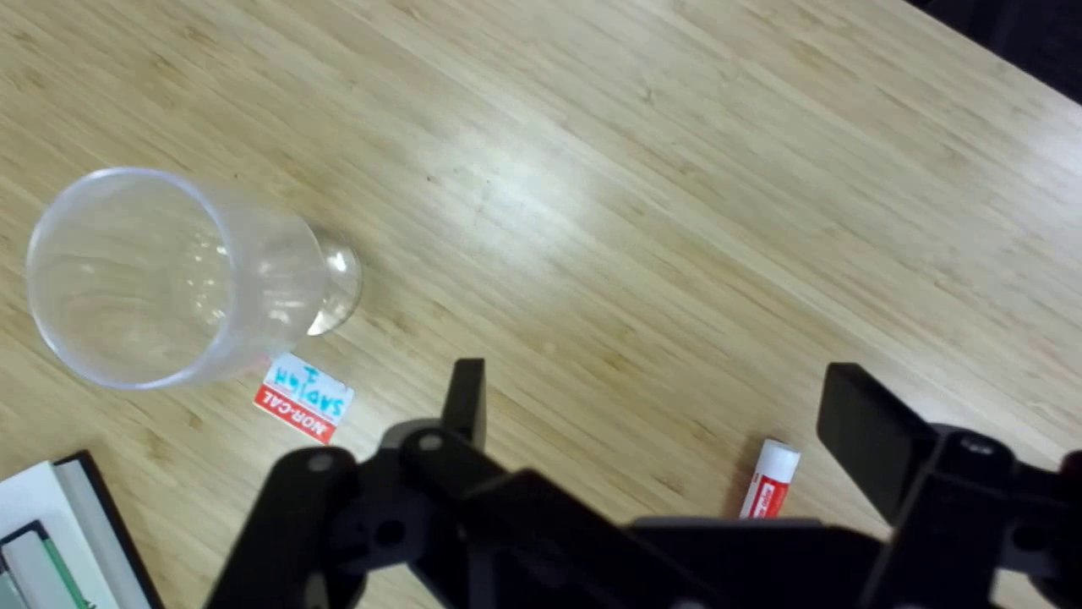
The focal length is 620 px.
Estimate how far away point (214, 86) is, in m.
0.350
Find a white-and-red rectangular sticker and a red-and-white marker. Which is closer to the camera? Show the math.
White-and-red rectangular sticker: pixel (302, 396), depth ≈ 35.9 cm
Red-and-white marker: pixel (779, 458), depth ≈ 31.6 cm
Depths: 31.6 < 35.9
Answer: red-and-white marker
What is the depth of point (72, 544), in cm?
34.4
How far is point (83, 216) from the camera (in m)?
0.223
